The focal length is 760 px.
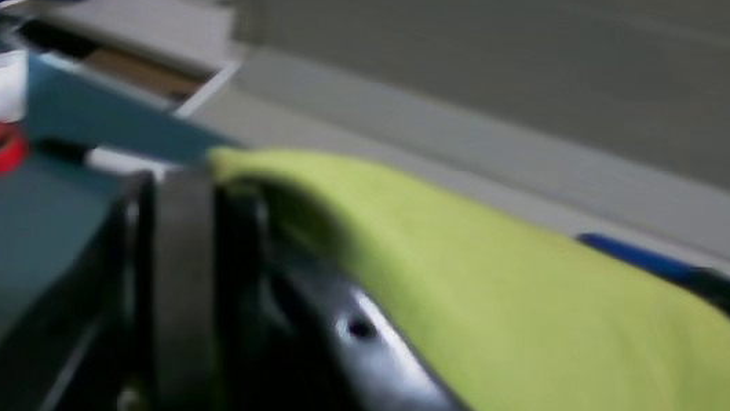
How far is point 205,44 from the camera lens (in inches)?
23.31

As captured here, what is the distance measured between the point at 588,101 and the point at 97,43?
36.3cm

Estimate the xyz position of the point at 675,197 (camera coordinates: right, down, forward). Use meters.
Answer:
(0.195, -0.004, 0.542)

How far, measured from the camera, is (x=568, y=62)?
535 mm

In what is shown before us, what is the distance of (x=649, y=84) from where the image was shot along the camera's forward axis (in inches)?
20.63

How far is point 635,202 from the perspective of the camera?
536mm

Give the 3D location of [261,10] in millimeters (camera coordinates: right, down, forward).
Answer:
(-86, -157, 608)

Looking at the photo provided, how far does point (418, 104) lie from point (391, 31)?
57 millimetres

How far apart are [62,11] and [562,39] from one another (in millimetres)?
386

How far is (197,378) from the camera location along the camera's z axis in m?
0.093

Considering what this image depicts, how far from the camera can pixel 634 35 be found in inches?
20.07

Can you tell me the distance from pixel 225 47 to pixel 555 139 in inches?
10.06

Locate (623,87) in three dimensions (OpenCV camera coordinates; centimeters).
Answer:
(16.0, -7.5, 53.1)

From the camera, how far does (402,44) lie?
0.576 m

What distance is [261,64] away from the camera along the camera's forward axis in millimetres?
595

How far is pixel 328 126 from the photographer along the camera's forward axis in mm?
558
